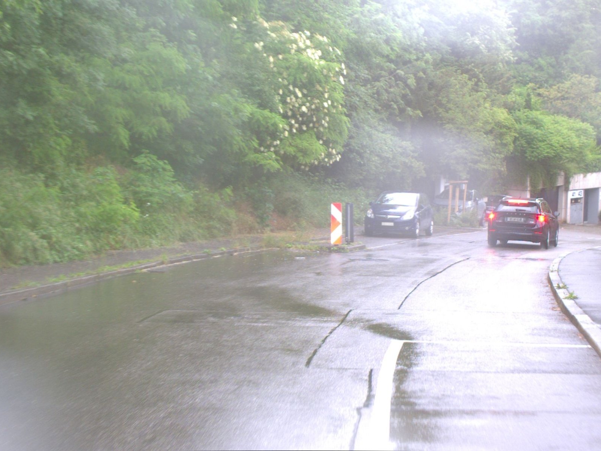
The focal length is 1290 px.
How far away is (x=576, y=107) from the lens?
260ft

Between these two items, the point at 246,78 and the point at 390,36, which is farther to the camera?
the point at 390,36

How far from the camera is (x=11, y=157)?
2394cm

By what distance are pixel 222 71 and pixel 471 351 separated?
19909mm

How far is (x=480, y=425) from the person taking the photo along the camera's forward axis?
8591 mm

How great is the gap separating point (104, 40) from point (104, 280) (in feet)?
25.0

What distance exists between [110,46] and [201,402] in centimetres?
1776

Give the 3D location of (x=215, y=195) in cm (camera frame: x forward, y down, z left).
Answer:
(3159, -72, 210)

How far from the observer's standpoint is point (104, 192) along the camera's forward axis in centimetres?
2557

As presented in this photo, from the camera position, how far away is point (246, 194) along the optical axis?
34740mm

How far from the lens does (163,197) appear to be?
89.6ft

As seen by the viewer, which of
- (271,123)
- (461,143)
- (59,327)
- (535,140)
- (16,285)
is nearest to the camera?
(16,285)

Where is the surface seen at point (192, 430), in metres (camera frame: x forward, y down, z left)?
(8.28, 1.31, 0.69)

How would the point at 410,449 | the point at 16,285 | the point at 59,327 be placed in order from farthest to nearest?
the point at 59,327
the point at 16,285
the point at 410,449

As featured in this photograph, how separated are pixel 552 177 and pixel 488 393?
63504 mm

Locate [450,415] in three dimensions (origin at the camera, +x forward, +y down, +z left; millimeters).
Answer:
(8976, 1312, -1042)

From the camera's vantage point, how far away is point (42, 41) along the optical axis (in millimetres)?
24522

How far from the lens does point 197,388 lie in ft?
33.6

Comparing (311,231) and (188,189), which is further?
(311,231)

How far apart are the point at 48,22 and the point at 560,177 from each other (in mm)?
52441

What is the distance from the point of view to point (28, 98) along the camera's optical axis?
2421 cm

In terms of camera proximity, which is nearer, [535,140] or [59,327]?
[59,327]

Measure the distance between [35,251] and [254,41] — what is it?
47.4 feet
